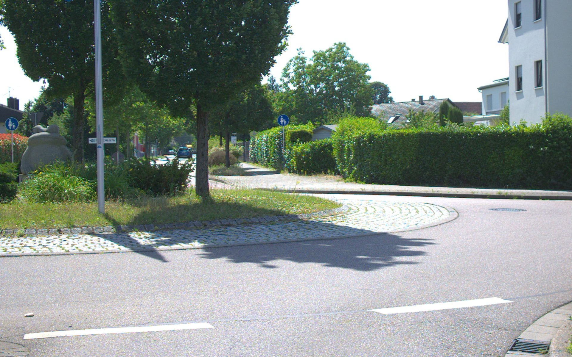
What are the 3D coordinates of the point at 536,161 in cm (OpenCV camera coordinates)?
(847, -44, 3421)

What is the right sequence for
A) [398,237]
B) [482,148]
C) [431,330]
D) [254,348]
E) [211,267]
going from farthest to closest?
[482,148] → [398,237] → [211,267] → [431,330] → [254,348]

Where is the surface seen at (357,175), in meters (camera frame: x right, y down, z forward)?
(3.08, 0.04, 42.75)

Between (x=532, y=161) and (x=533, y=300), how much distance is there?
24.8 meters

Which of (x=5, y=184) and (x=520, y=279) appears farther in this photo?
(x=5, y=184)

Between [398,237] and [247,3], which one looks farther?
[247,3]

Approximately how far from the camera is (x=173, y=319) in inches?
356

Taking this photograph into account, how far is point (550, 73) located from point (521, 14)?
4661 mm

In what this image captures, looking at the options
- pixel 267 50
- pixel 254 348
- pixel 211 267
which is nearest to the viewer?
pixel 254 348

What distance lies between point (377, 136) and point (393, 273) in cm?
2722

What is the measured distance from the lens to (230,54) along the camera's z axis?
18119mm

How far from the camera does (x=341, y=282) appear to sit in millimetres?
11159

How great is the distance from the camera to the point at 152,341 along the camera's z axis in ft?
26.6

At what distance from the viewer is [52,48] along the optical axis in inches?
966

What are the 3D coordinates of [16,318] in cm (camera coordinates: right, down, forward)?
(-240, 128, 918)

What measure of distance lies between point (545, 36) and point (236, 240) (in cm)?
3106

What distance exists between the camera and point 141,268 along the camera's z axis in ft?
40.0

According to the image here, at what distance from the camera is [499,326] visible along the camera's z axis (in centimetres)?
890

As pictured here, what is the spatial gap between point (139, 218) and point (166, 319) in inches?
307

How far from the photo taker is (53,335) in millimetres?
8434

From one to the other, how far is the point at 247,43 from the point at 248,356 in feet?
37.1

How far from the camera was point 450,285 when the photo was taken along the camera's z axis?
11.0 meters

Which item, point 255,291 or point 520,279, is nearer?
point 255,291
